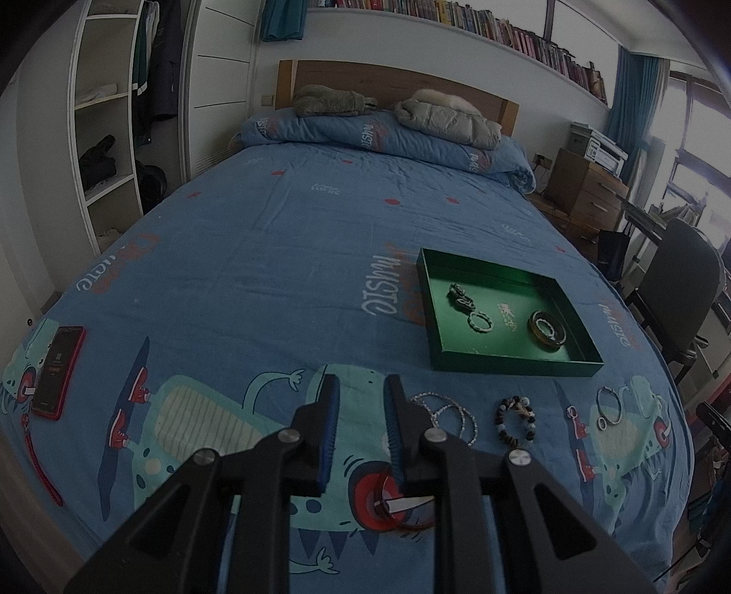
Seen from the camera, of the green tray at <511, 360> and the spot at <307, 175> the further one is the spot at <307, 175>.
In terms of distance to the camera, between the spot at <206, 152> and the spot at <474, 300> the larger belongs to the spot at <206, 152>.
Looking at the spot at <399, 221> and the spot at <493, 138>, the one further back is the spot at <493, 138>.
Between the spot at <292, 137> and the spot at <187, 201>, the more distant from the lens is the spot at <292, 137>.
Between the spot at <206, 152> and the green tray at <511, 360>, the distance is 162.4 cm.
